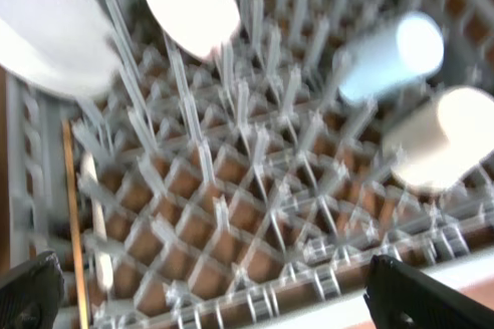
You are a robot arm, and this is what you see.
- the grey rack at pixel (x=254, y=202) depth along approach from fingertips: 219 millimetres
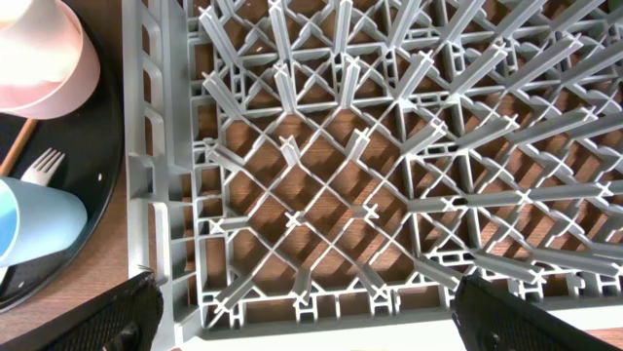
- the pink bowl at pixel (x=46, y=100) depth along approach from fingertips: 199 millimetres
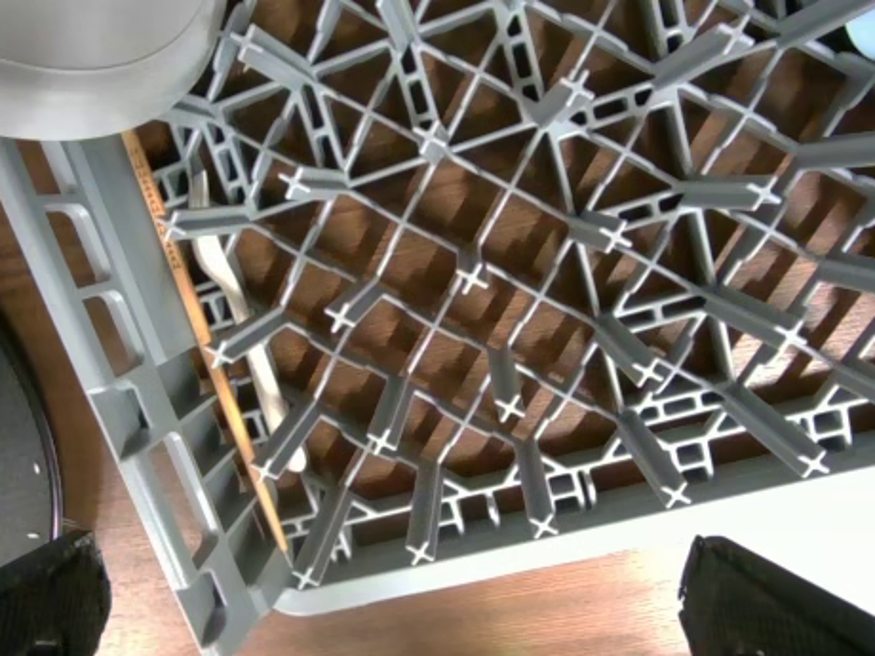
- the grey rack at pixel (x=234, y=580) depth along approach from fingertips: 157 millimetres
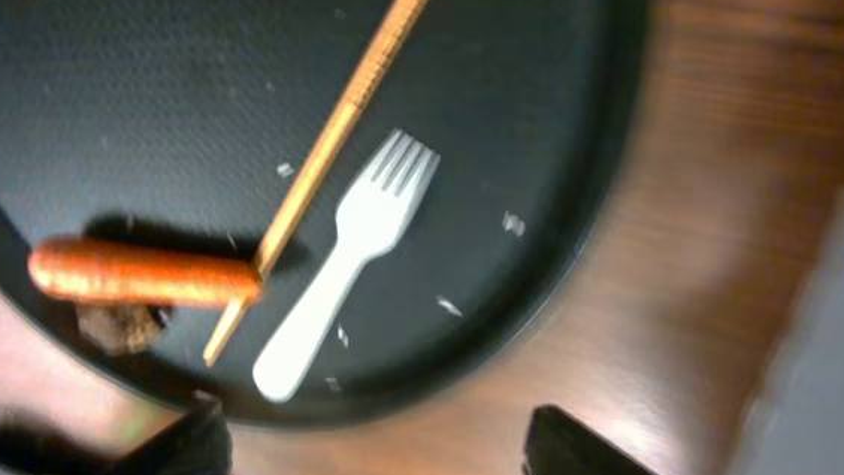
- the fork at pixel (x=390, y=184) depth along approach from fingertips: 131 millimetres
